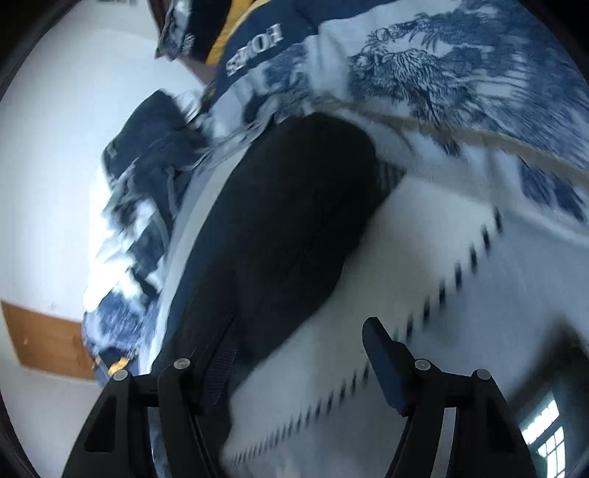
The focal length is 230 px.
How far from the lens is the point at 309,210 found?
16.1 cm

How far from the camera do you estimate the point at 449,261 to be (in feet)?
0.375

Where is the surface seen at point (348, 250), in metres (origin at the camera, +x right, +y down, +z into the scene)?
(0.037, -0.006, 0.164)

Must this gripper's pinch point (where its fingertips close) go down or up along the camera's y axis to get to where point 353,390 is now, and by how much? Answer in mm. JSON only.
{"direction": "down", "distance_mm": 57}

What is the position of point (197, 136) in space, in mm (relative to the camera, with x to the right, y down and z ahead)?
(-264, -321, 490)

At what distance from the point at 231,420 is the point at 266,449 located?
0.069m

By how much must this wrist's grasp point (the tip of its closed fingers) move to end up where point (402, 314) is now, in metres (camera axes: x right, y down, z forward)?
(0.064, -0.001, 0.000)

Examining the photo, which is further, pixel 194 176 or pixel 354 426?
pixel 194 176

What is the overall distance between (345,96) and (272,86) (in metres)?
0.131

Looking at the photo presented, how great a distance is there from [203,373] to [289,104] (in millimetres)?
283

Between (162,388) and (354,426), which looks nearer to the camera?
(162,388)

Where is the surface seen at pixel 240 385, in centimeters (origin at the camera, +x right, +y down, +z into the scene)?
(-6.7, 14.5, 22.6)

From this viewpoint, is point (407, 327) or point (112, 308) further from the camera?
point (112, 308)

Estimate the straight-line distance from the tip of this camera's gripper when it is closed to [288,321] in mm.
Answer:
55

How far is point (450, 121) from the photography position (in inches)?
3.62

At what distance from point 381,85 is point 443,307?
153 millimetres

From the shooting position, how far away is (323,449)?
13.9 cm

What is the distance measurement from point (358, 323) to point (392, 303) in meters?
0.028

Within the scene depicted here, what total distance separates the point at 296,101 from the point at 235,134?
0.575 ft

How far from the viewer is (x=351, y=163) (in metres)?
0.152

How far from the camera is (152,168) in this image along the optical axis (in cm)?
43.1

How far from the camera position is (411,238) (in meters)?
0.135

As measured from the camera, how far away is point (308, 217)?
0.161 m

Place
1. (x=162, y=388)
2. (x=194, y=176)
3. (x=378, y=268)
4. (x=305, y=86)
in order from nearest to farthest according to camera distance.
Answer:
(x=162, y=388)
(x=378, y=268)
(x=305, y=86)
(x=194, y=176)

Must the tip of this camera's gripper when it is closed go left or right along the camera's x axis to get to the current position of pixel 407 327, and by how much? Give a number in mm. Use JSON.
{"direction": "right", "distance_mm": 66}

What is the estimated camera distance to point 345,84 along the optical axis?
0.471ft

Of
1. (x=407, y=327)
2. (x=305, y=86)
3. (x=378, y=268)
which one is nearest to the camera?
(x=407, y=327)
